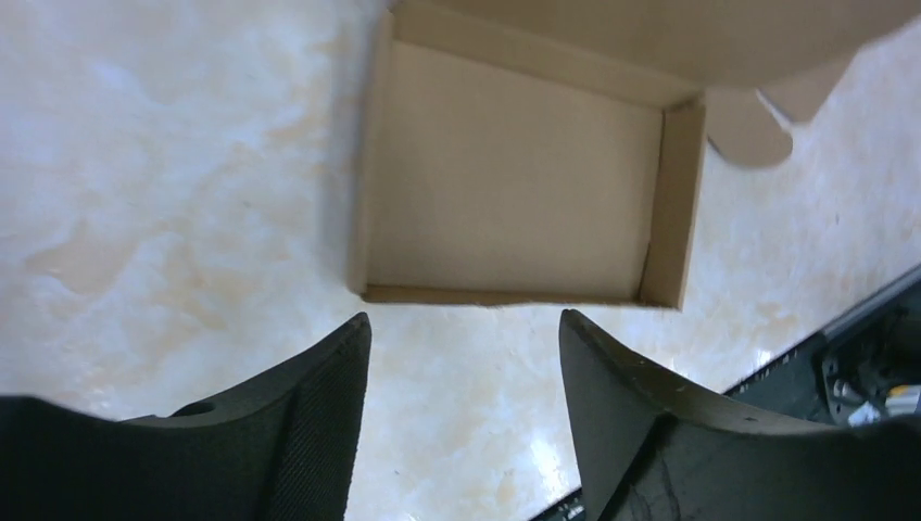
Fingertips to the box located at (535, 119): how far? -> Around 0.168 m.
